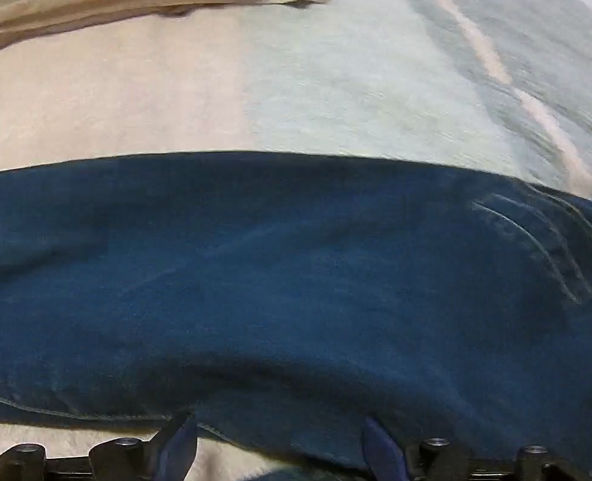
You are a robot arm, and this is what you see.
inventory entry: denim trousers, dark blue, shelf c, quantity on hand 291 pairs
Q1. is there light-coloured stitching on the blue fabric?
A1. Yes, there are lines of pale stitching on it.

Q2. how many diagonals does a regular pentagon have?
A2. A regular pentagon has five diagonals.

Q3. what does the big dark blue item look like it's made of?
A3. It looks like it's made of denim.

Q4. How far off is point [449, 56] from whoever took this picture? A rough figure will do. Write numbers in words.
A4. forty-four centimetres

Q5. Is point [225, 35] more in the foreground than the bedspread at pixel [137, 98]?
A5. no

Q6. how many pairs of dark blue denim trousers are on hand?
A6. There are 291 pairs on hand.

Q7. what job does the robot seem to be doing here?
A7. It seems to be handling or folding a piece of clothing laid out on a bed or similar soft surface.

